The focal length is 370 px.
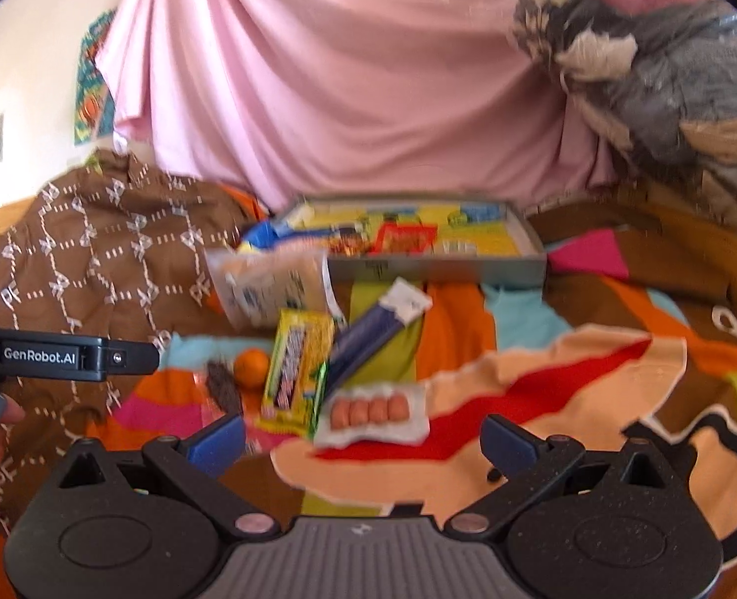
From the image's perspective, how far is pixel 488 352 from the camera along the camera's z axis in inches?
11.74

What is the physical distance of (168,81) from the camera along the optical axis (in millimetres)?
541

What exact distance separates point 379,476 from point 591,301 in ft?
0.820

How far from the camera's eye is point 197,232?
1.440 ft

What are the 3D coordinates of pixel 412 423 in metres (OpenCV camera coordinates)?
(0.034, 0.094, 0.269)

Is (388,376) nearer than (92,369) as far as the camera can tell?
No

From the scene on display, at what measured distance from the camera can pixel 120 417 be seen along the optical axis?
257 millimetres

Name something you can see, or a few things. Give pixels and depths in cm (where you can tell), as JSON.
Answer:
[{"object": "grey tray", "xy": [438, 271], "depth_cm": 37.6}, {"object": "yellow bar wrapper", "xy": [297, 374], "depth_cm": 29.5}, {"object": "blue packet", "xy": [373, 330], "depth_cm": 33.7}, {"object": "multicoloured bedspread", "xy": [532, 380], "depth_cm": 25.8}, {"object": "clear bag", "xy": [270, 291]}, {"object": "dark bar", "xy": [223, 388], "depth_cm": 29.8}]

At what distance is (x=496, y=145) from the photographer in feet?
1.829

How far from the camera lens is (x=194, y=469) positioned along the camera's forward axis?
0.224 ft

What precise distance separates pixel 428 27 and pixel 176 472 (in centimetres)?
68.7

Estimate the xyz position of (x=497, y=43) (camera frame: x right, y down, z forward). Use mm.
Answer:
(224, -454, 500)

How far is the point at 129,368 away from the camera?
15.6 cm

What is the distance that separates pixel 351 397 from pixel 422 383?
0.062m

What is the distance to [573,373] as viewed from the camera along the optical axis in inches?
9.57

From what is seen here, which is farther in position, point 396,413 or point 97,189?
point 97,189

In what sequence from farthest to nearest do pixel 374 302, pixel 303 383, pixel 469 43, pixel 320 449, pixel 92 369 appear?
pixel 469 43 → pixel 374 302 → pixel 303 383 → pixel 320 449 → pixel 92 369

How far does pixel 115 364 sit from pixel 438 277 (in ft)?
1.016
